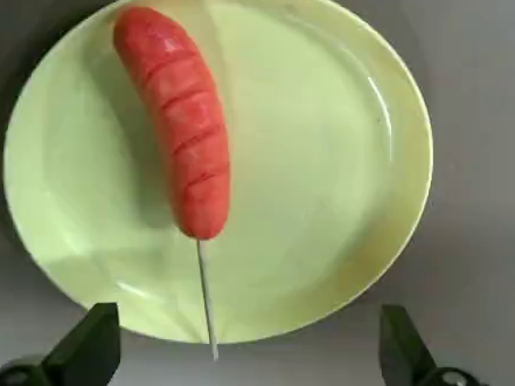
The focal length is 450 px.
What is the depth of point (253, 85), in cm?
19.9
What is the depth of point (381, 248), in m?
0.235
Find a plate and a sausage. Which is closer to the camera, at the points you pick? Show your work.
Plate: pixel (332, 220), depth ~ 23.7 cm
Sausage: pixel (181, 122), depth ~ 17.3 cm
Compare the depths: 17.3 < 23.7
Answer: sausage
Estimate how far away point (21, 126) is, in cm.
18.5
